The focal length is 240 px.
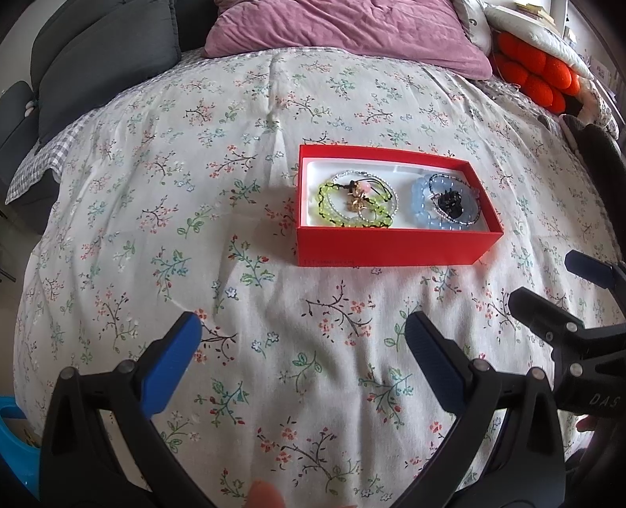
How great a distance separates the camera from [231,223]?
0.22 metres

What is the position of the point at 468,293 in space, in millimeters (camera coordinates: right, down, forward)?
(145, 38, 191)

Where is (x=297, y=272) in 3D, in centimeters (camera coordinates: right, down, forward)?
(-1.3, 1.6, 20.3)

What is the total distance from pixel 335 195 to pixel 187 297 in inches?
5.99

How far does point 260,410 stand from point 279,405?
0.049ft

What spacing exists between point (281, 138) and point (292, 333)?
228 millimetres

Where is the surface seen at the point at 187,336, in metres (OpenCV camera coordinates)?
(-0.054, 0.036, 0.091)

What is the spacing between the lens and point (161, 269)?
0.641ft

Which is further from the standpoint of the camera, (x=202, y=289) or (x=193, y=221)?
(x=193, y=221)

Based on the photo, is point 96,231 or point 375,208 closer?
point 375,208

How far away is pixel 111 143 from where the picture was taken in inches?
12.28

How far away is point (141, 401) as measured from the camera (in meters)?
0.05

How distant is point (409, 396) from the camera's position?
15.5 centimetres

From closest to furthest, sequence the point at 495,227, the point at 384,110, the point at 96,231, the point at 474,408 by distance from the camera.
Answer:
the point at 474,408 < the point at 495,227 < the point at 96,231 < the point at 384,110

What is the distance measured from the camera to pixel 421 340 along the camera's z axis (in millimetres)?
95

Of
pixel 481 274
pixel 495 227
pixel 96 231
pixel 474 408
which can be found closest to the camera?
pixel 474 408

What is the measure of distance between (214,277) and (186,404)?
11.1cm

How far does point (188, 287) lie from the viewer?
18.8 cm

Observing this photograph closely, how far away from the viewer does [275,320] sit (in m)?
0.18

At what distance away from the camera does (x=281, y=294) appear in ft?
0.63

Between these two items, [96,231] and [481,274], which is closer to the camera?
[481,274]

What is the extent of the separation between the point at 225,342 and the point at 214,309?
2.9 centimetres

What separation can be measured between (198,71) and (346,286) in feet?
1.63
